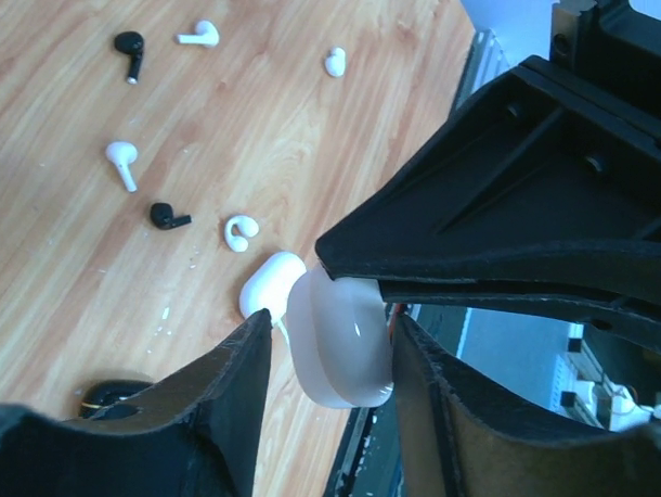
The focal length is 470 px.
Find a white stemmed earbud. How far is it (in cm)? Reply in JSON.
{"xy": [120, 151], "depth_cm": 28.9}
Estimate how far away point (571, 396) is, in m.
0.871
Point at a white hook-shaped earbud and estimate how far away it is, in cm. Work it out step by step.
Position in the image: (247, 227)
Edge pixels: (229, 246), (249, 217)
Apparent span = sqrt((249 - 229)^2 + (246 - 217)^2) = 35 px
Physical span ≈ 2.7 cm
Distance from the camera = focal length * physical span / apparent span = 470 * 2.7 / 35 = 36.3 cm
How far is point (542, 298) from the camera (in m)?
0.132
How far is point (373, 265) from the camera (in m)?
0.137
